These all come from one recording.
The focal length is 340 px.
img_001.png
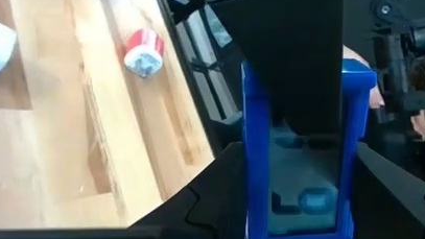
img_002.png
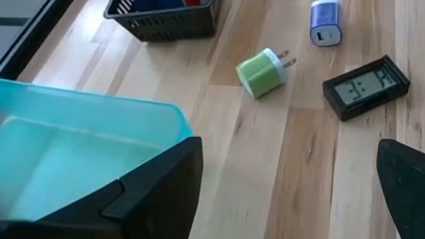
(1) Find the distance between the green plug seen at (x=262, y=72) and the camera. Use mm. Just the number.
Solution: 285
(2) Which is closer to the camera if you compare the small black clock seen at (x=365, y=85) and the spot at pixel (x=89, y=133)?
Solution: small black clock seen at (x=365, y=85)
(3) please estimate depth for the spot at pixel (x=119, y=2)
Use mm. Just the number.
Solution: 369
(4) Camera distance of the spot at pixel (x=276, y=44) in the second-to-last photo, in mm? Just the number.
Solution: 71
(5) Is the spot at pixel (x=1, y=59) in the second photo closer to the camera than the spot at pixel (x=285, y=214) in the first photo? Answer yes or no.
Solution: no
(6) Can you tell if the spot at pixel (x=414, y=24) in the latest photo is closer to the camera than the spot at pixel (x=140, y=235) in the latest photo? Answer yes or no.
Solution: no
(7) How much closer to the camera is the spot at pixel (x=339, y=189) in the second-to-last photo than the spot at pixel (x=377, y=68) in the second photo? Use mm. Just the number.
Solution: 174
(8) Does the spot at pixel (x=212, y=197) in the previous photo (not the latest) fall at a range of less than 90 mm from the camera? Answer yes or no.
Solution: yes
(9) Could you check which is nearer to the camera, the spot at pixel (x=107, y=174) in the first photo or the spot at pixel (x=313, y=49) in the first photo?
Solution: spot at pixel (x=313, y=49) in the first photo
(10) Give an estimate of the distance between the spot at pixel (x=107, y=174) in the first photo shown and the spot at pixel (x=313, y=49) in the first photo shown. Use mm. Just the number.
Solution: 224
